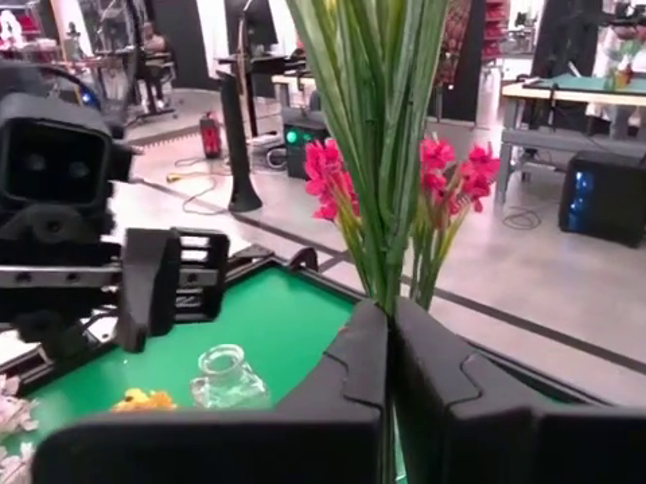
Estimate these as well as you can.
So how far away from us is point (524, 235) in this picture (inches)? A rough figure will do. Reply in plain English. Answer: 111 inches or so.
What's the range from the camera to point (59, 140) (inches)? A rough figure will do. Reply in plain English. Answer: Point (59, 140) sits about 9 inches away.
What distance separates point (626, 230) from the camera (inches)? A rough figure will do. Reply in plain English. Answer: It's about 102 inches away.
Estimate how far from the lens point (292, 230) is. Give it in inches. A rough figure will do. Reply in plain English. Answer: That's 120 inches.
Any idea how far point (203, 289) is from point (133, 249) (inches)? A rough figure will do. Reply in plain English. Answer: Somewhere around 2 inches.
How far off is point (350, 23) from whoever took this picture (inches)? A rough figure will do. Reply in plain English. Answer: The camera is 4 inches from point (350, 23).
